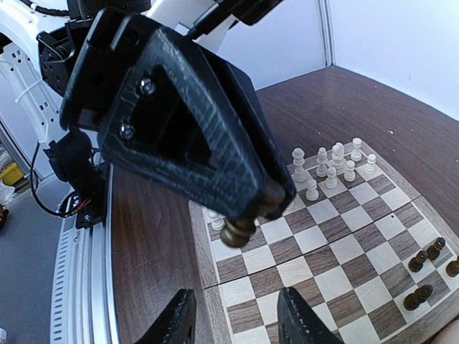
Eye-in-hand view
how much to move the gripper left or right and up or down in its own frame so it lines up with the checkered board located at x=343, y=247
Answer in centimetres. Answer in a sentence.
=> Aligning the claw with the checkered board located at x=343, y=247 in the gripper's frame takes 11.5 cm right and 8.2 cm down.
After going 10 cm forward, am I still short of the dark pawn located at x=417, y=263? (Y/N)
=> N
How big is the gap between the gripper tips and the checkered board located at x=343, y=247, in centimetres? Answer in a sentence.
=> The gap between the jaw tips and the checkered board located at x=343, y=247 is about 18.4 cm.
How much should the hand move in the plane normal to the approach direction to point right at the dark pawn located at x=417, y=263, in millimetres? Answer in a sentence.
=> To center the dark pawn located at x=417, y=263 on the tool axis, the gripper moves 180 mm right and 70 mm down.
